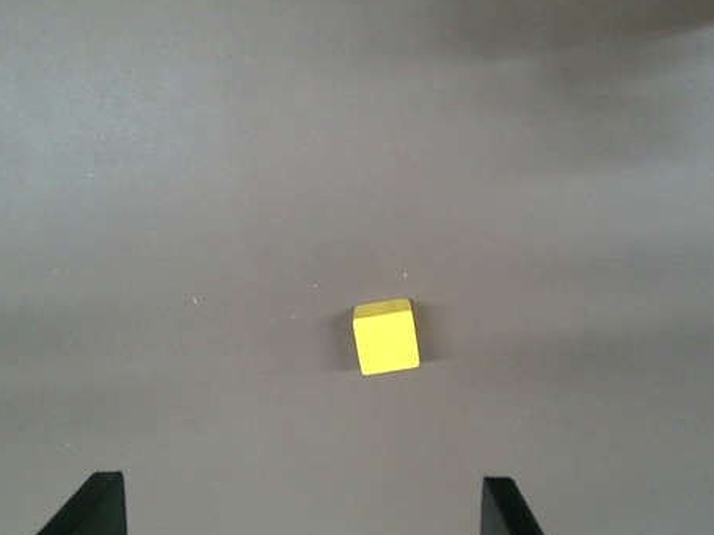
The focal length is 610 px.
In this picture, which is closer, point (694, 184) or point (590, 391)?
point (694, 184)

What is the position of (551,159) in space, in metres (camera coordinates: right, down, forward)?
(0.165, -0.092, 0.515)

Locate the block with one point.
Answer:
(386, 338)

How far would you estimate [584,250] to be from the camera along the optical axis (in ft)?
1.731

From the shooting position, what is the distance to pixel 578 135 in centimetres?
51.1

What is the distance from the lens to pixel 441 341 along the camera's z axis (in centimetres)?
54.6

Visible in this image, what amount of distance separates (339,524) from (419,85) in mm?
412

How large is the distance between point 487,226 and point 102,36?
366 millimetres

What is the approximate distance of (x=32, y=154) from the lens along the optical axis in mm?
529

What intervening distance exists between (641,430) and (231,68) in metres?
0.486

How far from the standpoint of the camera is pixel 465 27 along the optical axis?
0.499 m

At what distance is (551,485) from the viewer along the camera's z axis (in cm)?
56.7

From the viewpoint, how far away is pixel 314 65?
50.8cm

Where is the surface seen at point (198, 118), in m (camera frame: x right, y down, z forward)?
(-0.136, -0.128, 0.519)

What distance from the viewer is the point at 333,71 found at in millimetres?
509

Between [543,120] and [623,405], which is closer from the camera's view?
[543,120]

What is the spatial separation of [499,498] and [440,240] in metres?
0.405
